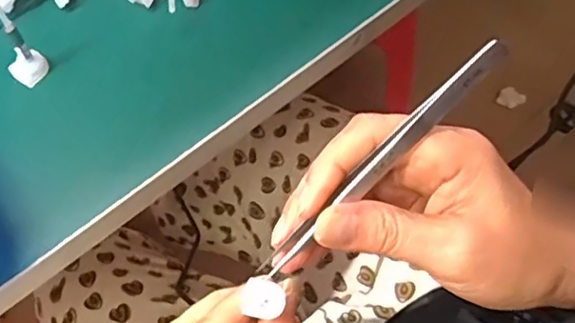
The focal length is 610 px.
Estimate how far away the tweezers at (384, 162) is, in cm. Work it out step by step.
Edges: (263, 277), (500, 44)
Real span parallel to the image plane ≈ 13.1 cm
Apparent span = √((500 − 263)² + (277 − 44)²) = 332 px
Depth = focal length × real span ÷ apparent span = 610 × 13.1 ÷ 332 = 24.1 cm
